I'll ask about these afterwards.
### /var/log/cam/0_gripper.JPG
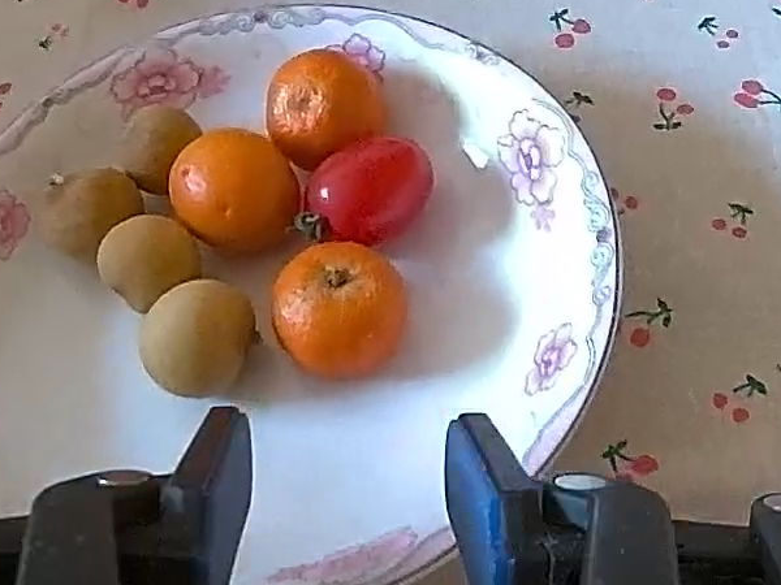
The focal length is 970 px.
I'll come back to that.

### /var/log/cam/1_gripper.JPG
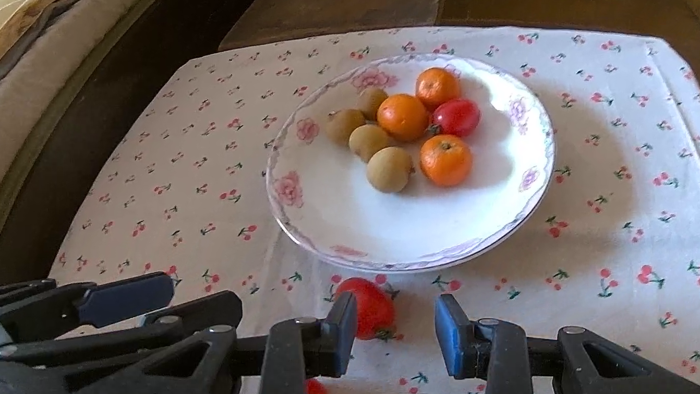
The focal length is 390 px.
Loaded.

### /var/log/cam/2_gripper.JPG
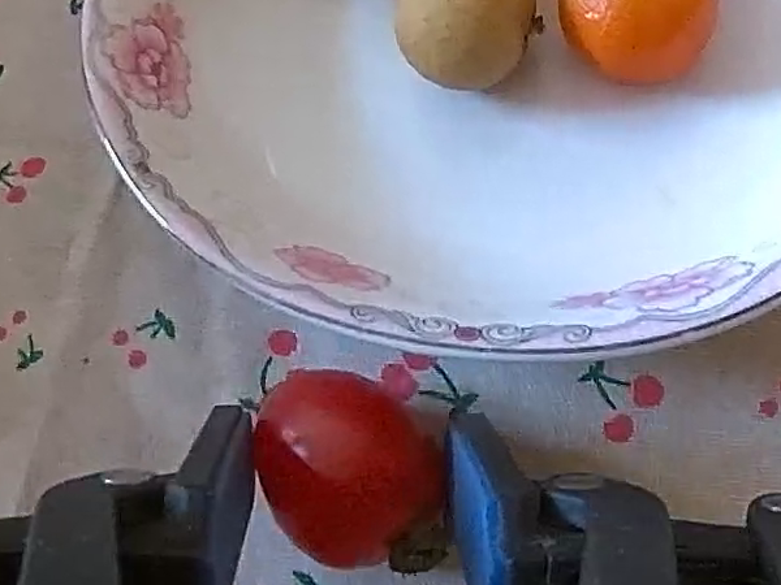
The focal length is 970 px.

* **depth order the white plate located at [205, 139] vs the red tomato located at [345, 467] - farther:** The white plate.
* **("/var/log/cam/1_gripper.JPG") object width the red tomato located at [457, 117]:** 3.2 centimeters.
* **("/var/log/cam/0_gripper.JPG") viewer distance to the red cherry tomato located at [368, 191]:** 24.9 centimeters.
